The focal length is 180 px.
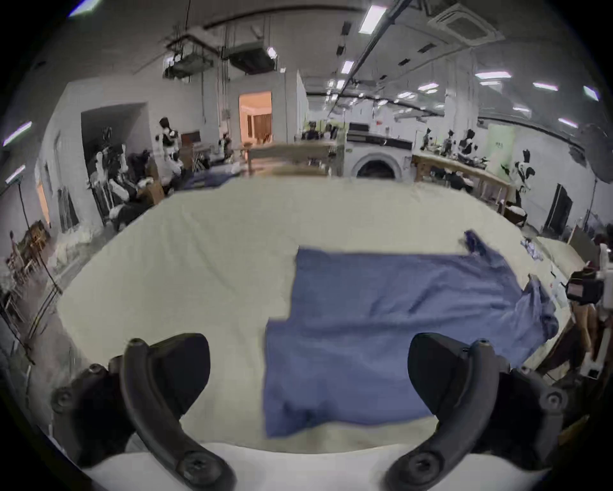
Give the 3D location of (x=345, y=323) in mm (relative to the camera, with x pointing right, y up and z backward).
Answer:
(57, -116, -251)

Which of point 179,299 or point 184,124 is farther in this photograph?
point 184,124

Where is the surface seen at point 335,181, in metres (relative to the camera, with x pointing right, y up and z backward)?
(0.157, 0.354, -0.943)

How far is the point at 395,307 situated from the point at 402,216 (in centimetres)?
40.0

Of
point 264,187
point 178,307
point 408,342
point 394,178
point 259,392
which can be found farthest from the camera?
point 394,178

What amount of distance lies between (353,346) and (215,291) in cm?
25.2

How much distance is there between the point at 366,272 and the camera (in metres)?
0.33

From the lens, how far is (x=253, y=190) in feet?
2.55

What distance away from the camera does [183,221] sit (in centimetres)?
52.7

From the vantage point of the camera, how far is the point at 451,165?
118.1 cm

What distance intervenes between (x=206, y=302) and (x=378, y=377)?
0.29m

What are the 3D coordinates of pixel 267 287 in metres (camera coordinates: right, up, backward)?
(-0.070, -0.075, -0.315)

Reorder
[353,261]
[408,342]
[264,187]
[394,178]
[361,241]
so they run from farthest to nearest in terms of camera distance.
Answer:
[394,178], [264,187], [361,241], [353,261], [408,342]

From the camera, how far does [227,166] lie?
3.32 m

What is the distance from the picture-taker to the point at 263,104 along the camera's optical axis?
4.78m

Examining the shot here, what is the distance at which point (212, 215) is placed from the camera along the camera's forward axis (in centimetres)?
55.3

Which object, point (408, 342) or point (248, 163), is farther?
point (248, 163)

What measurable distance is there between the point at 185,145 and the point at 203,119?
142.3cm

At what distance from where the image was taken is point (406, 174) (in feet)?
4.41

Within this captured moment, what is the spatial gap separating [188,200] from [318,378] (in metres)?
0.84

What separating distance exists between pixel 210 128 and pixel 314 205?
602.4 cm

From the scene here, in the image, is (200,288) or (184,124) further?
(184,124)

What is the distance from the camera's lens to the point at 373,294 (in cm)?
29.0
